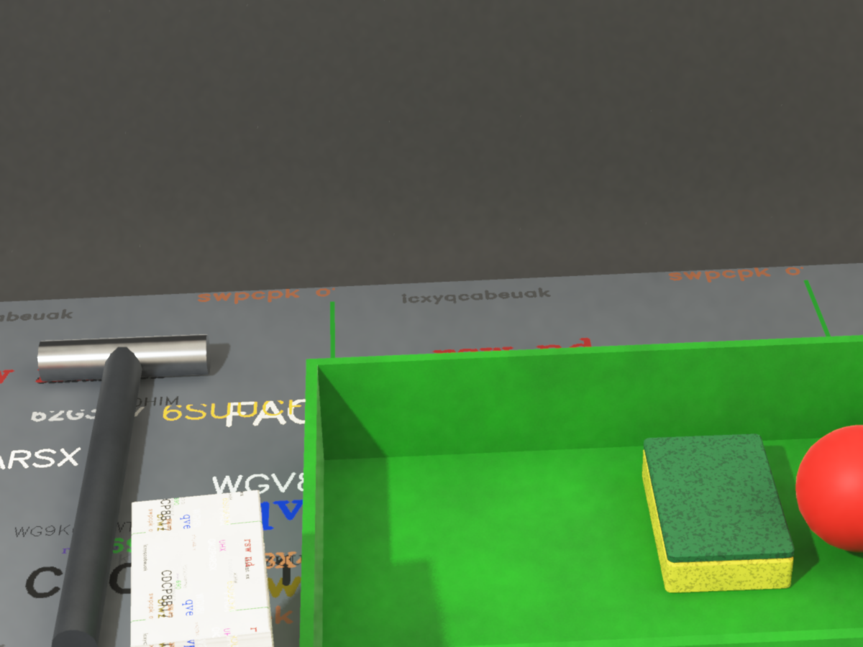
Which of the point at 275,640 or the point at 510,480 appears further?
the point at 510,480

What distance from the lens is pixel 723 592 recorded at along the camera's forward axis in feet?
3.430

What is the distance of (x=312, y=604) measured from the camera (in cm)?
93.9

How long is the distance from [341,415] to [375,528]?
0.077 m

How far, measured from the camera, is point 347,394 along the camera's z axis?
1128 millimetres

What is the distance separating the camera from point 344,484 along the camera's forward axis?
3.722 feet

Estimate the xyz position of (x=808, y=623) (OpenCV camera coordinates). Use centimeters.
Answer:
(20.7, 16.5, 102.3)

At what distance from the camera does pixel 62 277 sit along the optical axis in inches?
55.23

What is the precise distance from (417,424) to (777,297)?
0.307 m

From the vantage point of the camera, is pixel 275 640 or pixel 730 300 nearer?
pixel 275 640

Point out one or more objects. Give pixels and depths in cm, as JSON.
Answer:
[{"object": "sponge", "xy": [716, 514], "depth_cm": 105.7}]

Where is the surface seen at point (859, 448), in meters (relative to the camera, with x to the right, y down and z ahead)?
(0.233, 0.068, 1.017)

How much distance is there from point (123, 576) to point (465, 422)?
0.744ft

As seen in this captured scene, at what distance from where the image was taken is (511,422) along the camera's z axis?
1.145 m

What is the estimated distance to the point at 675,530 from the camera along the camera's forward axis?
1046 mm

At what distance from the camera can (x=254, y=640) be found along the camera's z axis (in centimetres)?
81.5

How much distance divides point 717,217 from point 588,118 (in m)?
0.133

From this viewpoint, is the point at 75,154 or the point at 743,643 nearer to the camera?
the point at 743,643
